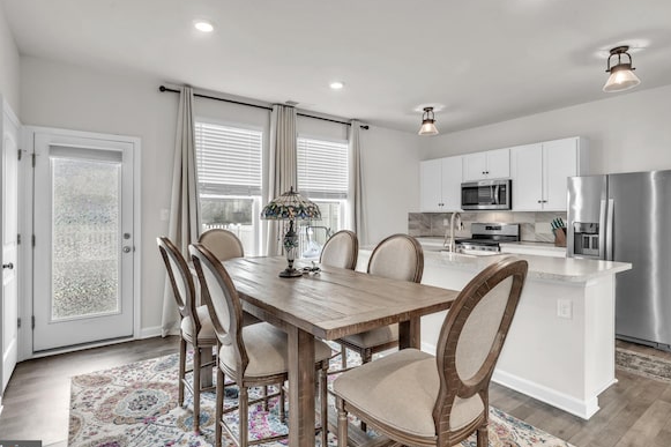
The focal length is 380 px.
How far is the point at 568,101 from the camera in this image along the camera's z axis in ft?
14.6

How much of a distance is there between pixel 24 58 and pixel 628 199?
5565 mm

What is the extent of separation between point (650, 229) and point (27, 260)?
554 cm

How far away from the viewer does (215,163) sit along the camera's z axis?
4.23 meters

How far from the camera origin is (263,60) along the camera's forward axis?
10.8ft

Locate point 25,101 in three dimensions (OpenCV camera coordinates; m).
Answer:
(-2.63, -1.04, 3.22)

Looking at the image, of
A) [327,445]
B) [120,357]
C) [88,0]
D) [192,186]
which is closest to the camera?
[327,445]

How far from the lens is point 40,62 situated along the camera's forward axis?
3.27 meters

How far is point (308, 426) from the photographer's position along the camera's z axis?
1.58 m

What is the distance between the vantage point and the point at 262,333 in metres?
1.97

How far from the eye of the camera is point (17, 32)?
9.14ft

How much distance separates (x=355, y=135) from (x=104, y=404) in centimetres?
410

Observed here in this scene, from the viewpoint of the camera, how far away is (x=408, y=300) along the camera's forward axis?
5.66ft

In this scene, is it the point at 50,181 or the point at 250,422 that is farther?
the point at 50,181

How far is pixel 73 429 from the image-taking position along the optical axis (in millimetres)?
2175

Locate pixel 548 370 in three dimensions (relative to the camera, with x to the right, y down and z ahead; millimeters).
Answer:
(1385, 956, 2520)

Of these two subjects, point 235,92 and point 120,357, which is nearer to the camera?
point 120,357

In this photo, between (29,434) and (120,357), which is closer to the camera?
(29,434)

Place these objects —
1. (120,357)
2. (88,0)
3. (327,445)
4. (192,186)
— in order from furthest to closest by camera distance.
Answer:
(192,186) > (120,357) > (88,0) > (327,445)

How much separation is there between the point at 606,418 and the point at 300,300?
2.03 meters

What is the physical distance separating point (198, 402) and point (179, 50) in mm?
2616

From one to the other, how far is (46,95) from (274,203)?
2565mm

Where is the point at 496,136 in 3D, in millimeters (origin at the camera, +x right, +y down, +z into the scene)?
(2307, -1245, 5518)
